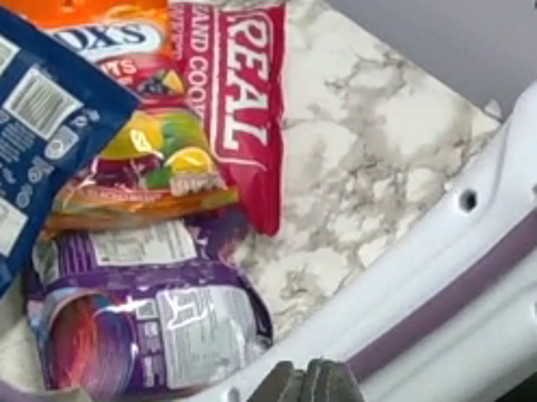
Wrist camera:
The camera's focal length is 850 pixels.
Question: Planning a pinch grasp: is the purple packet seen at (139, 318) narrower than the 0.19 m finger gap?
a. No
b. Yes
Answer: b

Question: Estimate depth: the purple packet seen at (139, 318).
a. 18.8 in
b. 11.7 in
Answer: a

